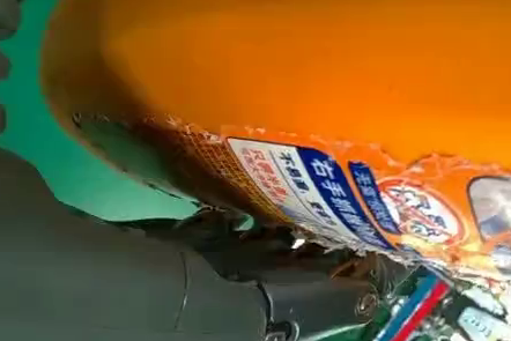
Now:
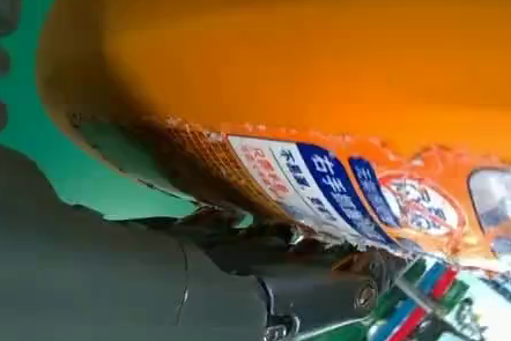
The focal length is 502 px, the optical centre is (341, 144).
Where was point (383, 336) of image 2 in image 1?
[406, 313]
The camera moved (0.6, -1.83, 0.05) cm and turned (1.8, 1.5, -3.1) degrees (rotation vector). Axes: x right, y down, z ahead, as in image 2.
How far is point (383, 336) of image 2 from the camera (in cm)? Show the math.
Match in image 1: (406, 313)
Lens distortion: small
Without the rotation = (406, 313) rotated by (-1.8, -1.5, 3.1) degrees = (384, 333)
Parallax in y = 333 − 336 = -3 px, too small to triangulate
Depth ≈ 229.4 cm
